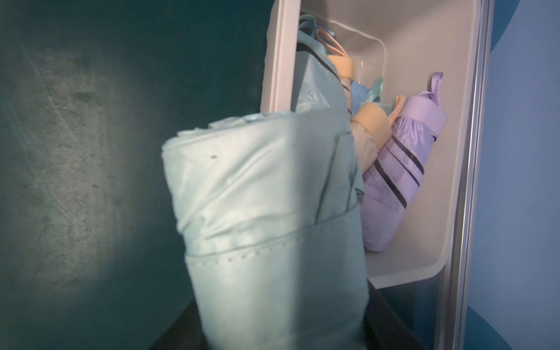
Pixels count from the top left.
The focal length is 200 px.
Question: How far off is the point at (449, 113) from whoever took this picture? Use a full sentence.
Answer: The point at (449, 113) appears at a camera distance of 9.2 in.

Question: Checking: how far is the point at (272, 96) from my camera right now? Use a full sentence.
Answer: Relative to the camera, the point at (272, 96) sits at a depth of 5.4 in.

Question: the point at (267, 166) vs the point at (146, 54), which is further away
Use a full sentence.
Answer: As for the point at (267, 166) and the point at (146, 54), the farther away is the point at (146, 54).

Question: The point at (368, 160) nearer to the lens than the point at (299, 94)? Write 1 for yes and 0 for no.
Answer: 0

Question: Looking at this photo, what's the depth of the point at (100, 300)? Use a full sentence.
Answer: The point at (100, 300) appears at a camera distance of 8.9 in.

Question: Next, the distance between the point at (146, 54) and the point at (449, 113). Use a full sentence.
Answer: Taking depth into account, the point at (146, 54) and the point at (449, 113) are 14.3 in apart.

